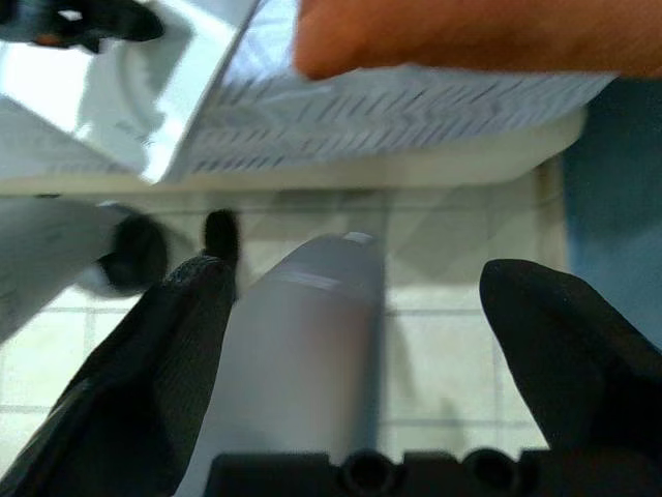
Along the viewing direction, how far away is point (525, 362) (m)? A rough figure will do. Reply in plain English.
The distance between the lens and point (525, 362) is 0.09 m.
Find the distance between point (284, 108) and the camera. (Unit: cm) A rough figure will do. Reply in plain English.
Point (284, 108) appears at a camera distance of 37 cm.
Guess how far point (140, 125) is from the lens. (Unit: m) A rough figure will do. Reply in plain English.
From the viewpoint of this photo, point (140, 125) is 0.33 m away.
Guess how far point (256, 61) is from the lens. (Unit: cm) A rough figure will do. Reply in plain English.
The camera sees point (256, 61) at a depth of 32 cm.
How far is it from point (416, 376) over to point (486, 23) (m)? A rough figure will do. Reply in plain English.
The distance from point (416, 376) to point (486, 23) is 0.60 m.
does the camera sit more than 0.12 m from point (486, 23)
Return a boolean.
True
